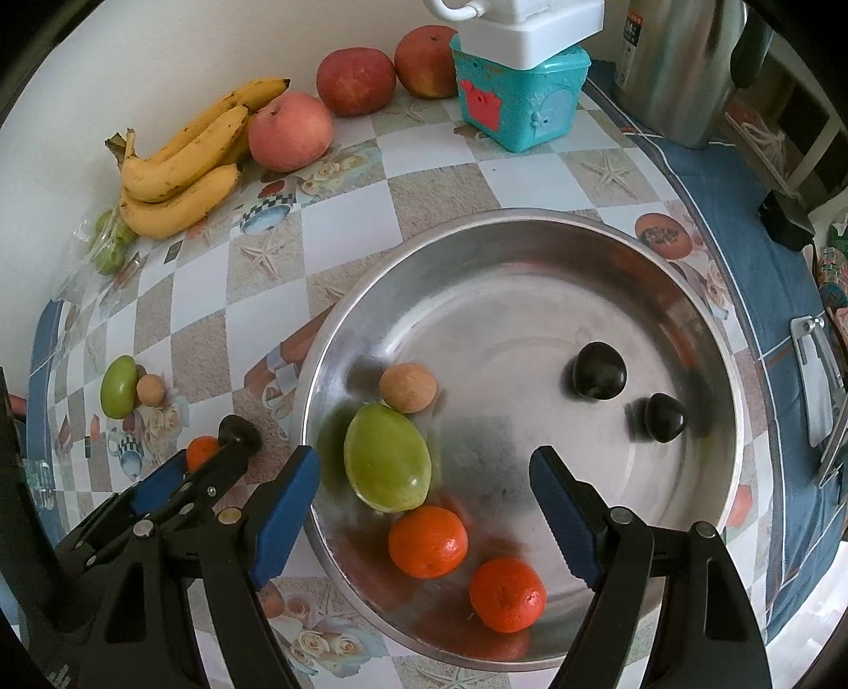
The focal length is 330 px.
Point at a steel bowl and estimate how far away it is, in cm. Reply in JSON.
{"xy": [493, 300], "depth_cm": 17.1}
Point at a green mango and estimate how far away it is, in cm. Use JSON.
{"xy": [387, 458], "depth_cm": 13.1}
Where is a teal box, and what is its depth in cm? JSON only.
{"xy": [522, 108], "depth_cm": 15.3}
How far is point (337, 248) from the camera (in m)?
0.194
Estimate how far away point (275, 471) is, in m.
0.169
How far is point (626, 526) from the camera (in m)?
0.064
